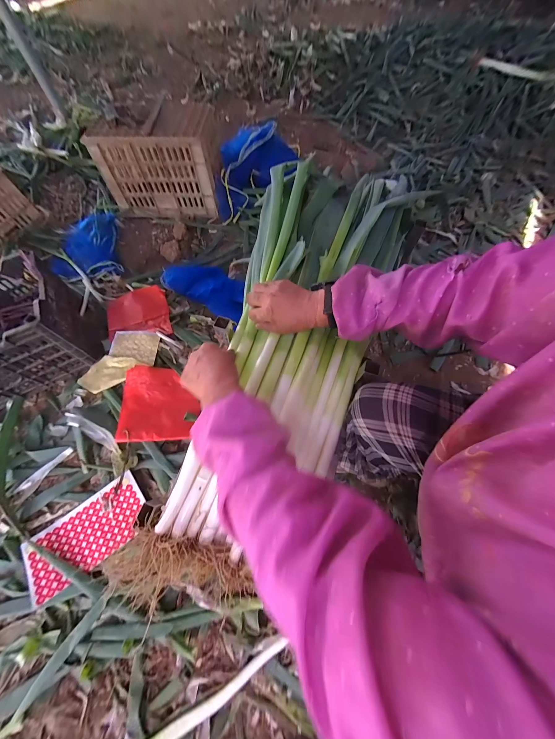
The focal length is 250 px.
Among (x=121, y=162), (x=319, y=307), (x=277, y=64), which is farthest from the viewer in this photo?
(x=277, y=64)

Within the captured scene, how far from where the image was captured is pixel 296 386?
1.390ft

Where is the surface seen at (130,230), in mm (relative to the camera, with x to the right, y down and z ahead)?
(-706, -667, 1184)

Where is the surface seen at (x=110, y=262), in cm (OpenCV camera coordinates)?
(-69.6, -44.6, 102.4)

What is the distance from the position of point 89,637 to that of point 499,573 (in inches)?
33.69

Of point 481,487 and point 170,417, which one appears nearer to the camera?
point 481,487

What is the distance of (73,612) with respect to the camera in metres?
0.606

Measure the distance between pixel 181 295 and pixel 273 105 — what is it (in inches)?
73.69

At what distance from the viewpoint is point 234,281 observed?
0.990 metres

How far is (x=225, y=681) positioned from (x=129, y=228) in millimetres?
1636

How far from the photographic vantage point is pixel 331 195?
506mm

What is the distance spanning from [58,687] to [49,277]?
110.7 centimetres

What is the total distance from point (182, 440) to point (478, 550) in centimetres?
73.9

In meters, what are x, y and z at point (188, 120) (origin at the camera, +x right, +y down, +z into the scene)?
(-0.466, -1.307, 1.292)

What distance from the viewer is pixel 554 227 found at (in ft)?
4.141

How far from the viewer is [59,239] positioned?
3.752 ft

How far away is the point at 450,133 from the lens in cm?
156.3

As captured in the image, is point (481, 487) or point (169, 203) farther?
point (169, 203)

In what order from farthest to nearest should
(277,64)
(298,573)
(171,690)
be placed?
(277,64) > (171,690) > (298,573)

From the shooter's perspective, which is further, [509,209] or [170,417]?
[509,209]

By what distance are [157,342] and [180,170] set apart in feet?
2.520

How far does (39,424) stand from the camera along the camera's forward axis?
2.531ft

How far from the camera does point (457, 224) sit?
1192 millimetres
